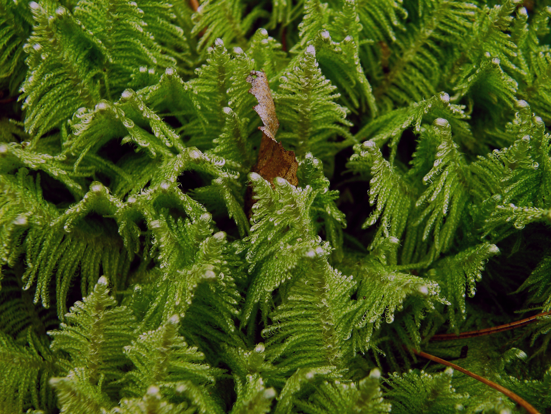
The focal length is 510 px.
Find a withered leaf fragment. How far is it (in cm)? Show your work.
Pixel: (269, 144)
Opposite edges: (261, 72), (274, 186)
Size in pixels = sqrt((274 - 261)**2 + (186 - 72)**2) = 115 px
Physical size ~ 2.2 cm
Depth = focal length * physical size / size in pixels = 510 * 2.2 / 115 = 9.8 cm
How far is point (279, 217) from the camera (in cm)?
8.5
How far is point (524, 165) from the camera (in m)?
0.092
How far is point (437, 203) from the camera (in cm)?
9.5
